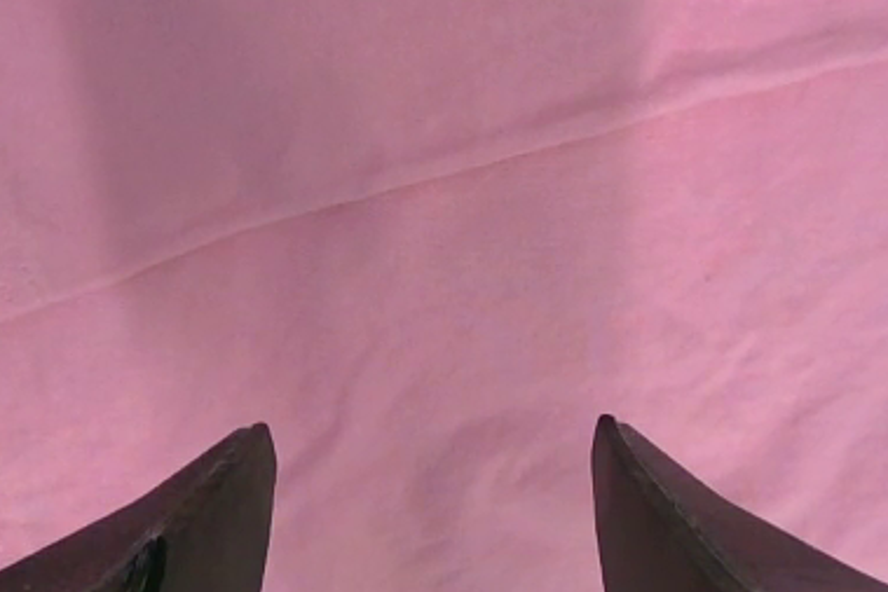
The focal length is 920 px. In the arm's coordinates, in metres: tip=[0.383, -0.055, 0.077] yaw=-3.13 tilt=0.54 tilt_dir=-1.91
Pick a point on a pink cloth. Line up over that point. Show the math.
Pink cloth: pixel (411, 118)
Where the gripper would land: (371, 311)
Error right in the image ≈ 0.010 m
Error up in the image ≈ 0.044 m
Image right, in the arm's axes = (cos(yaw), sin(yaw)) = (cos(-3.13), sin(-3.13)) = (-1.000, -0.012)
Image up, in the arm's axes = (-sin(yaw), cos(yaw)) = (0.012, -1.000)
Move = error right × image right + error up × image up = 0.010 × (-1.000, -0.012) + 0.044 × (0.012, -1.000) = (-0.009, -0.044) m
New position = tip + move = (0.383, -0.055) + (-0.009, -0.044) = (0.374, -0.099) m
Length of the move = √((-0.009)² + (-0.044)²) = 0.045 m
Lined up to begin with (within 0.02 m)? 0.045 ≥ 0.02, so no
